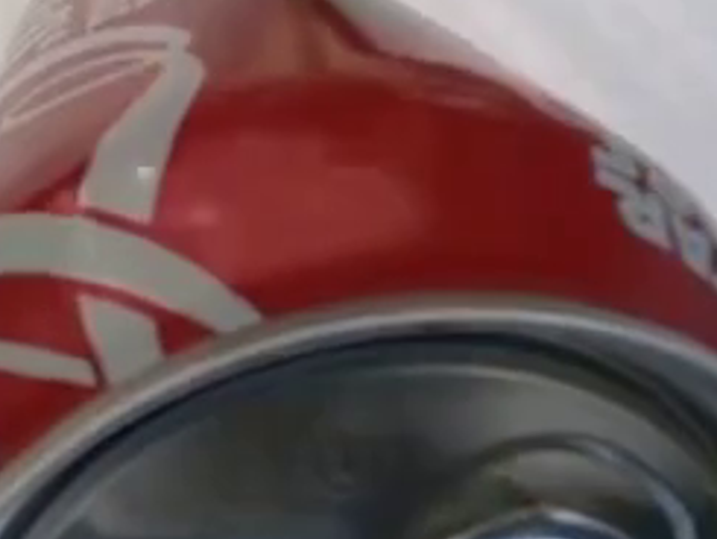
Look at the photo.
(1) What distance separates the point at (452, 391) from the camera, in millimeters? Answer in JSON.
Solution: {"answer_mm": 63}
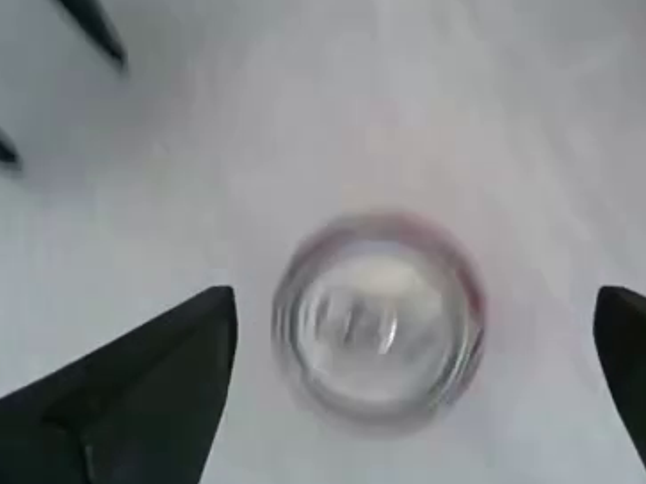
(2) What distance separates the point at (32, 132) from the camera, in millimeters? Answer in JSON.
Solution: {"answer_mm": 326}
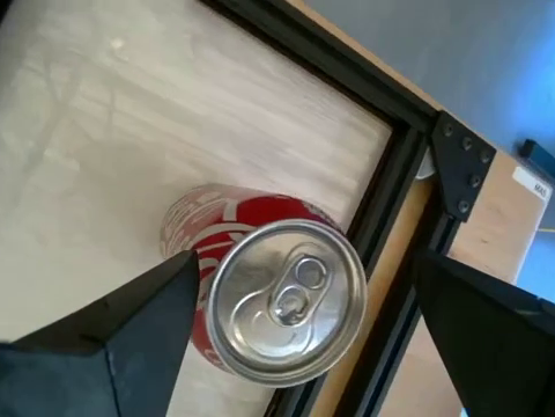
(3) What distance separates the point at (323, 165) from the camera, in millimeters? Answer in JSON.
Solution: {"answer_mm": 242}
